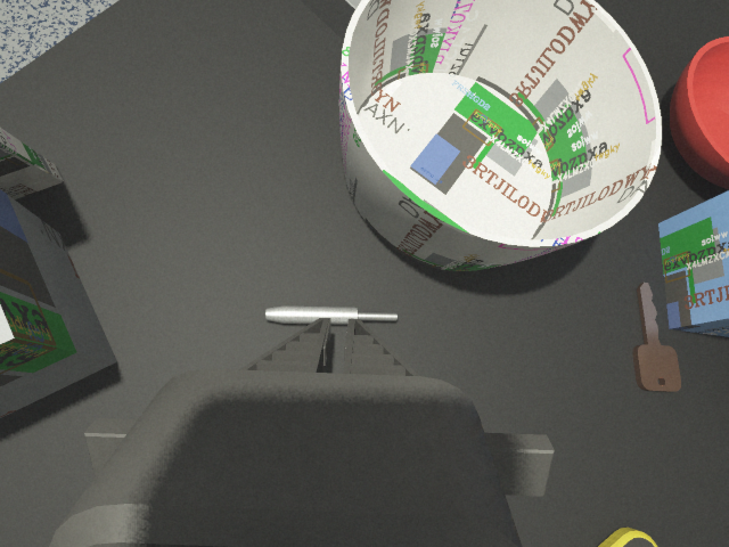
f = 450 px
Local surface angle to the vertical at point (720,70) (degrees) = 32
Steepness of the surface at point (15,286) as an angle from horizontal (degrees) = 90
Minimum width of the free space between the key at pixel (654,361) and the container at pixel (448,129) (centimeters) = 5.4
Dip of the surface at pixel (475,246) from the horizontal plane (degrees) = 85
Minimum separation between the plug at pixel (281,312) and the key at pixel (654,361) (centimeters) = 11.6
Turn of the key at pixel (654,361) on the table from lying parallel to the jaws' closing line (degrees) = 90
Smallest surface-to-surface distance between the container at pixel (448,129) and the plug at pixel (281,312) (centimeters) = 2.6
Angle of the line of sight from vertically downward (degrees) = 19
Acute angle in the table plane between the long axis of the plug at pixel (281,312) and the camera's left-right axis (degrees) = 1
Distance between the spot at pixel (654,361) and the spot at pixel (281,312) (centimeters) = 17.3
